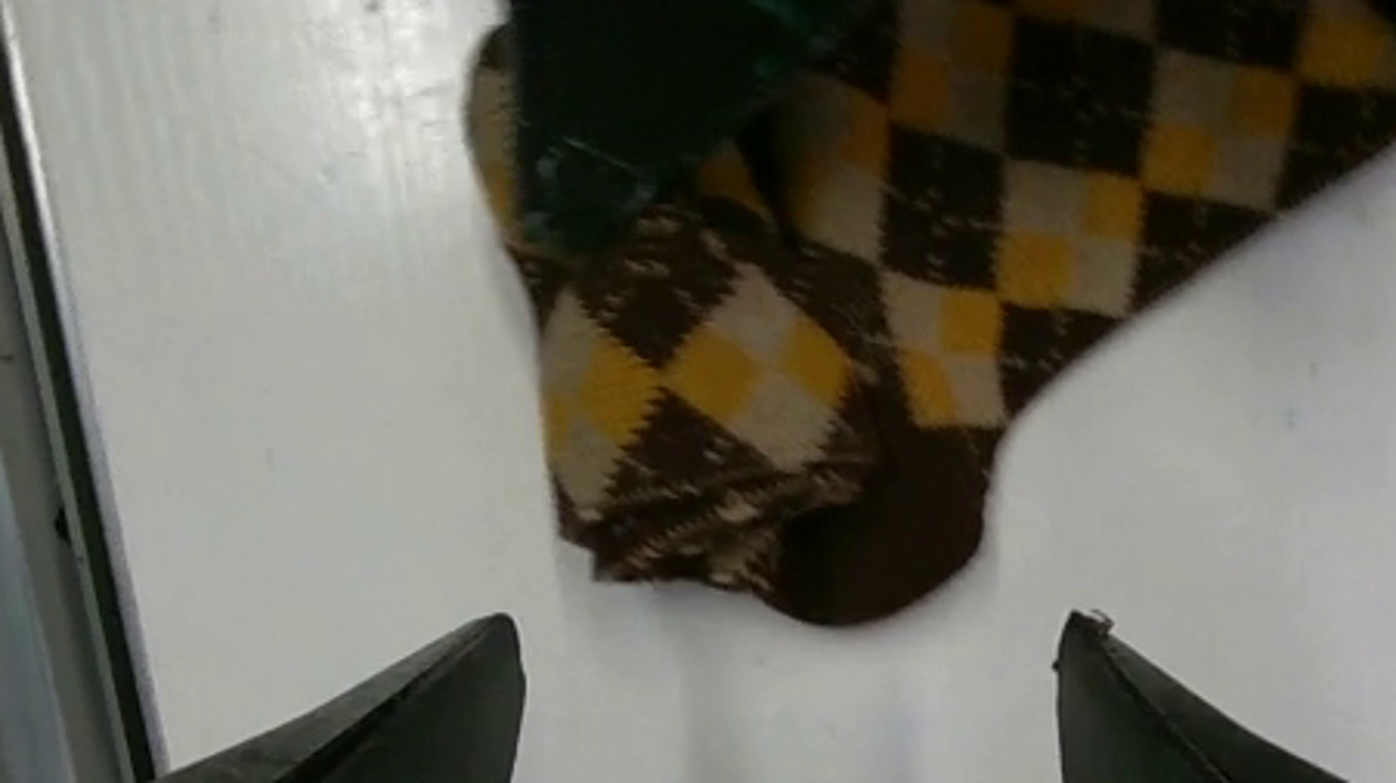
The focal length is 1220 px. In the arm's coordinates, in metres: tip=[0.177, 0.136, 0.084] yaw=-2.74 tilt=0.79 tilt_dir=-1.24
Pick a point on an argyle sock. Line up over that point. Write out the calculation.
Argyle sock: pixel (790, 369)
Where the gripper would land: (775, 574)
Gap right in the image ~ 0.002 m
Gap up in the image ~ 0.036 m
Image right, in the arm's axes = (cos(yaw), sin(yaw)) = (cos(-2.74), sin(-2.74)) = (-0.920, -0.391)
Image up, in the arm's axes = (-sin(yaw), cos(yaw)) = (0.391, -0.920)
Move = gap right * image right + gap up * image up = 0.002 * (-0.920, -0.391) + 0.036 * (0.391, -0.920) = (0.012, -0.034) m
New position = tip + move = (0.177, 0.136) + (0.012, -0.034) = (0.189, 0.102) m
Length of the move = sqrt(0.012**2 + (-0.034)**2) = 0.036 m
Lined up to begin with (within 0.02 m)? 0.036 >= 0.02, so no
